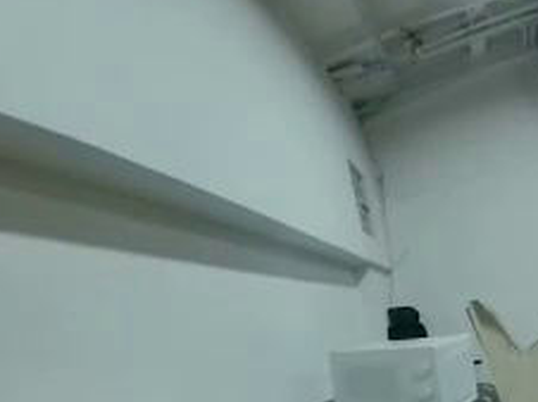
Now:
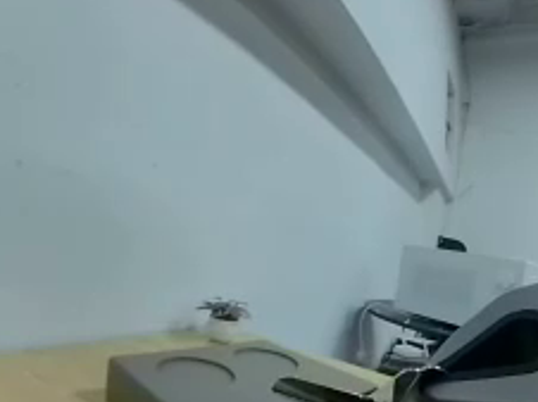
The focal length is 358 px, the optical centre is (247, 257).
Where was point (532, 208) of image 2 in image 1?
[468, 255]
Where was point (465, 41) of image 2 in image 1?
[363, 122]
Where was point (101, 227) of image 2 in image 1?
out of view
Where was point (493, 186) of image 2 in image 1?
[427, 246]
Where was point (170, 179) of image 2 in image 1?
[68, 388]
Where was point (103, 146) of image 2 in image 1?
[4, 383]
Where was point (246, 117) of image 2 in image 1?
[131, 307]
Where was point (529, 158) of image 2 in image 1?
[452, 210]
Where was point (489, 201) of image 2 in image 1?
[427, 261]
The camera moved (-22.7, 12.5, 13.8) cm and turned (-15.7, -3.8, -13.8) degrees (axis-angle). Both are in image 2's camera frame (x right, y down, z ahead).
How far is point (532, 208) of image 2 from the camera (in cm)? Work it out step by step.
Same point in image 1: (468, 255)
Lens distortion: too large to triangulate
Depth ~ 250.3 cm
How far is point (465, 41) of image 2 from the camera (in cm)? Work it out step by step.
Same point in image 1: (363, 122)
Lens distortion: too large to triangulate
Depth ~ 288.9 cm
